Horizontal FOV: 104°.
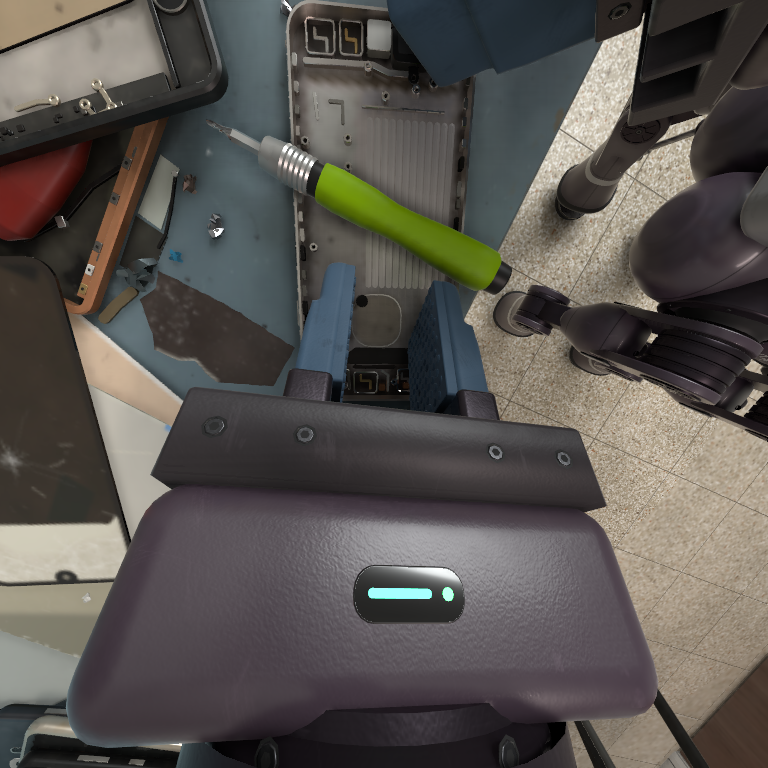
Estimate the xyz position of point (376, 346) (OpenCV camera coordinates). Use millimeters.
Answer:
(-4, -18, 145)

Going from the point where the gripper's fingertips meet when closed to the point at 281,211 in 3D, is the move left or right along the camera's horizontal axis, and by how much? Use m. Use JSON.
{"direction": "left", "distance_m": 0.044}

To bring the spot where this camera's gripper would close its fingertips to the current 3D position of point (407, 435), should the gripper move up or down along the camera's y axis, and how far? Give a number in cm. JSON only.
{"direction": "down", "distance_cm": 4.3}

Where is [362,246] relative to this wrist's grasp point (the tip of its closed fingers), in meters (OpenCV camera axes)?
(-0.010, -0.029, 0.006)

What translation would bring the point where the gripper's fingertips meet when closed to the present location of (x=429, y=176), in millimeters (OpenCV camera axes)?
(19, -57, 1)

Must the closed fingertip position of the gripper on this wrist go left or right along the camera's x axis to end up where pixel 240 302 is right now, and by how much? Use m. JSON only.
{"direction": "left", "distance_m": 0.066}

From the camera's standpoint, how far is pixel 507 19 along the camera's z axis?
8.3 centimetres

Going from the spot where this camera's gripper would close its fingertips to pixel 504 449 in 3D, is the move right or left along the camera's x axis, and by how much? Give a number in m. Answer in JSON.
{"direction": "right", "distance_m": 0.028}

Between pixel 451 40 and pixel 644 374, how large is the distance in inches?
19.01

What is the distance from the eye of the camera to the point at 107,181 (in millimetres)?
118

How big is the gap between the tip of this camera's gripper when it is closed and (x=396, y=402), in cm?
4.9

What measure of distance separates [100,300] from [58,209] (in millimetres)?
35

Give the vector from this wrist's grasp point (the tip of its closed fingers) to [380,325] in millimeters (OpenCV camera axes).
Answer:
(-2, 4, 15)

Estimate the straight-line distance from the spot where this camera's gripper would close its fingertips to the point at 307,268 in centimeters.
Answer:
4.0

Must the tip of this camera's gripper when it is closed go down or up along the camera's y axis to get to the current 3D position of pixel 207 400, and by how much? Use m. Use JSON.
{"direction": "down", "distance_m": 0.035}

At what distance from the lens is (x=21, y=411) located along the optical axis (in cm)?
13.0

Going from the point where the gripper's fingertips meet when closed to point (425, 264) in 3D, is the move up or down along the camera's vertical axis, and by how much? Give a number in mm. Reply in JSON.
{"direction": "up", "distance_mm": 23}

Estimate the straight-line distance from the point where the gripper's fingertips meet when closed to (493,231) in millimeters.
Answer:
64

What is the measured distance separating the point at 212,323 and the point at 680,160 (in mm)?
1251

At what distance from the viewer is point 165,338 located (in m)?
0.137
